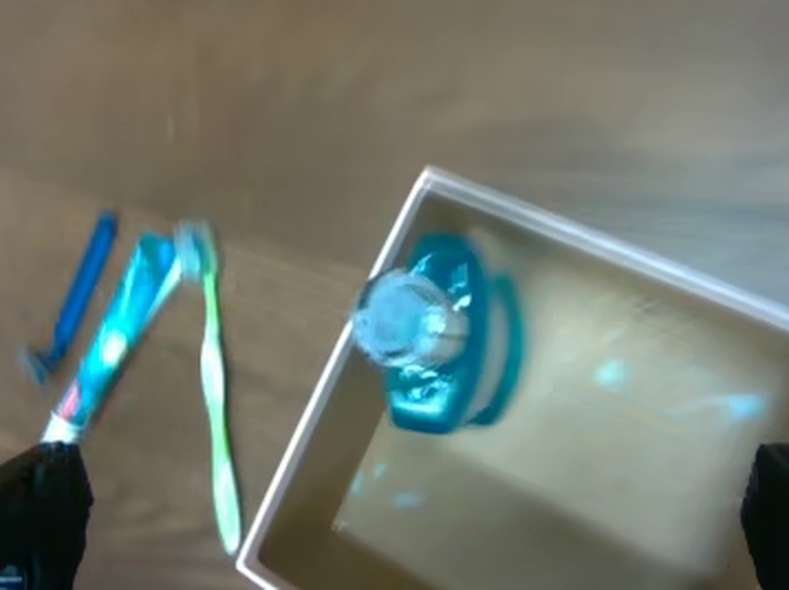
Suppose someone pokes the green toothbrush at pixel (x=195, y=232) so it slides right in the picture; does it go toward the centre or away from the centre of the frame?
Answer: toward the centre
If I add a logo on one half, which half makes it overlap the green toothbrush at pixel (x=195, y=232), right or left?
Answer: left
